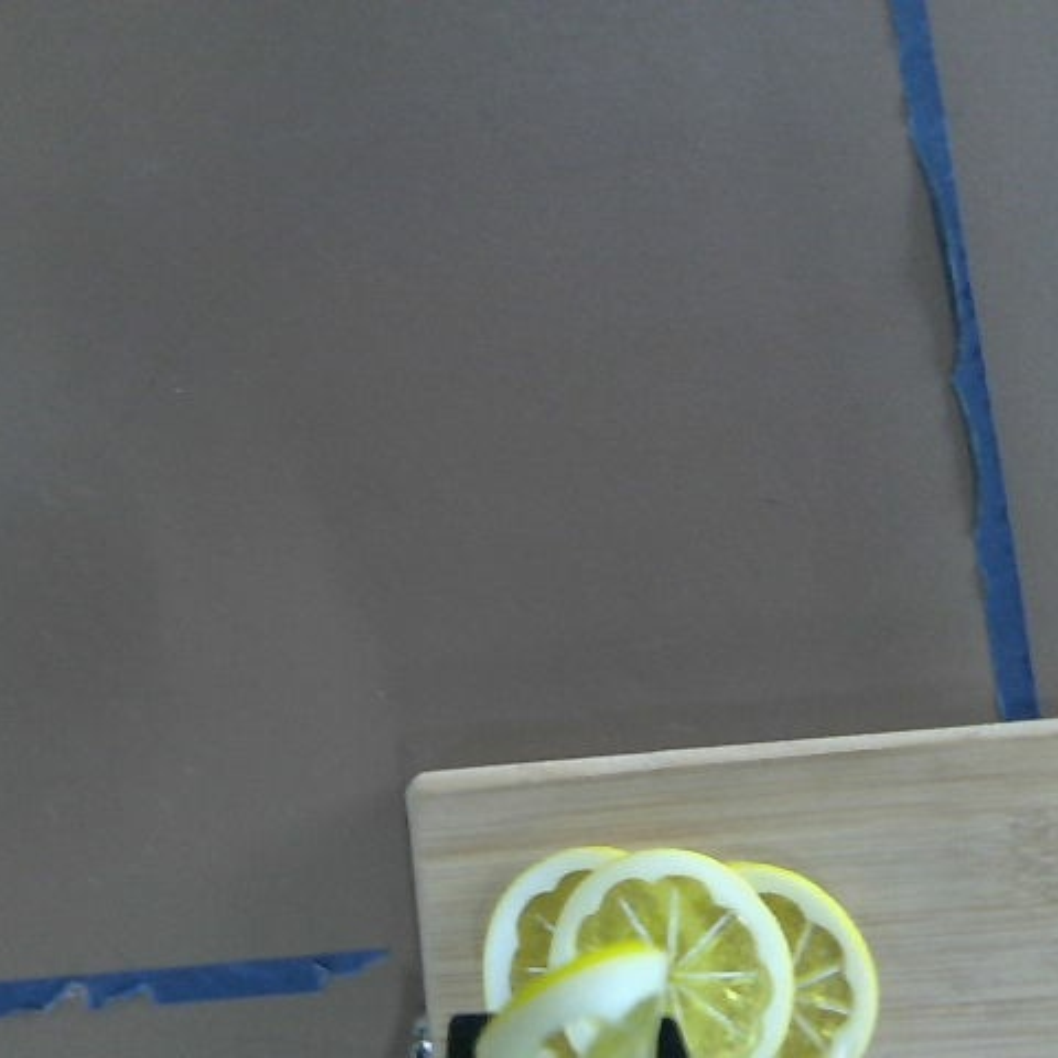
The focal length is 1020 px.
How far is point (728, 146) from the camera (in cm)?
29.9
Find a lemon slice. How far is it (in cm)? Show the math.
Location: (679, 902)
Edge pixels: (585, 880), (789, 1014)
Span in the image = √((789 − 585)² + (1014 − 880)²) = 244 px
Real span ≈ 5.8 cm
Distance from the camera = focal length × real span ÷ span in the image = 1020 × 5.8 ÷ 244 = 24.2 cm
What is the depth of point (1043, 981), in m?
0.261
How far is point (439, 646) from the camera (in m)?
0.300
